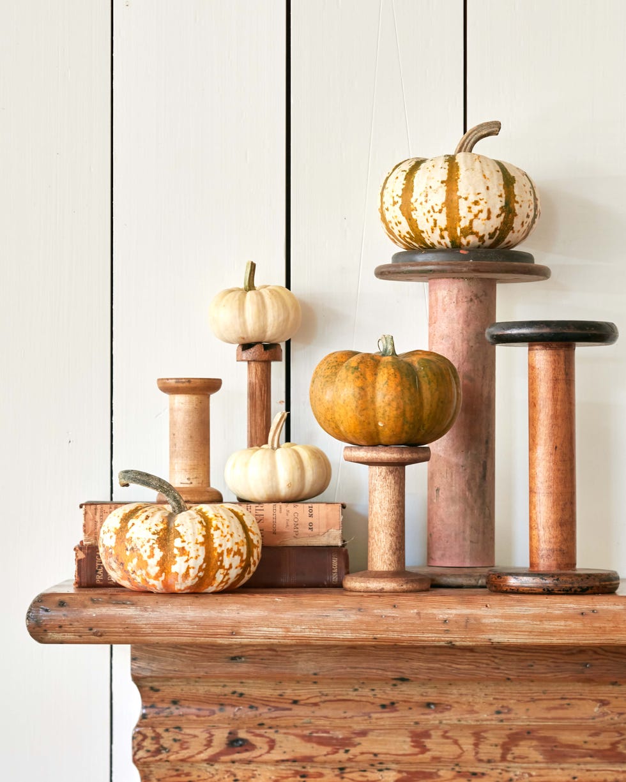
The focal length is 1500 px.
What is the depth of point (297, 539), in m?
1.12
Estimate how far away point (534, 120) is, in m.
1.24
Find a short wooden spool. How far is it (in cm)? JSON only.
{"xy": [552, 457], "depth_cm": 110.3}
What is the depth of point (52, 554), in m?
1.24
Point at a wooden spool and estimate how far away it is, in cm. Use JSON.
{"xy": [478, 409], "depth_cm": 116.3}
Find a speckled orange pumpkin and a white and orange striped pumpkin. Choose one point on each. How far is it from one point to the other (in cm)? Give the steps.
Speckled orange pumpkin: pixel (178, 543), depth ≈ 105.3 cm
White and orange striped pumpkin: pixel (459, 199), depth ≈ 111.9 cm
Gap in the image plane ≈ 32.2 cm
Depth gap = 111.9 - 105.3 = 6.6 cm
Total distance = √(gap in the image plane² + depth gap²) = √(32.2² + 6.6²) = 32.9 cm
